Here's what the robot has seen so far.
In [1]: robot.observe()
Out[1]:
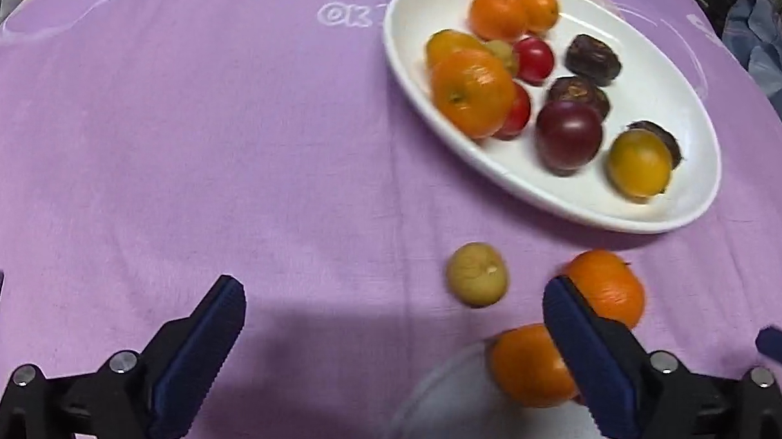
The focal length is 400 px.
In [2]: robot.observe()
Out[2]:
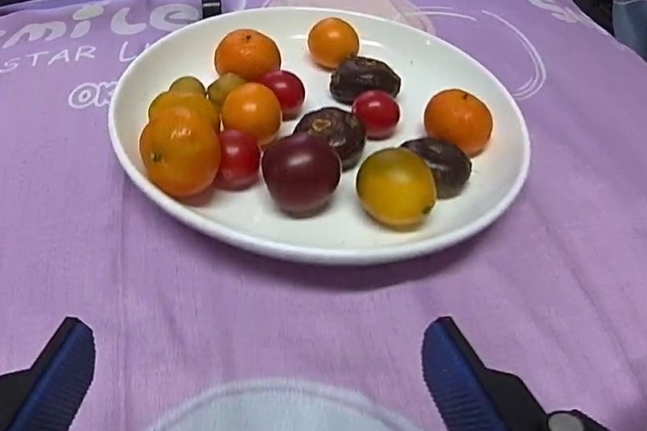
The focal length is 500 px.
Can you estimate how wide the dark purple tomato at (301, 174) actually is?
3.8 centimetres
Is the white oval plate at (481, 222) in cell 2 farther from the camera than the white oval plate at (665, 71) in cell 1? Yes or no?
No
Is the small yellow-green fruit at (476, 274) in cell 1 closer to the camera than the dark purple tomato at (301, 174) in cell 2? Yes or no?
Yes
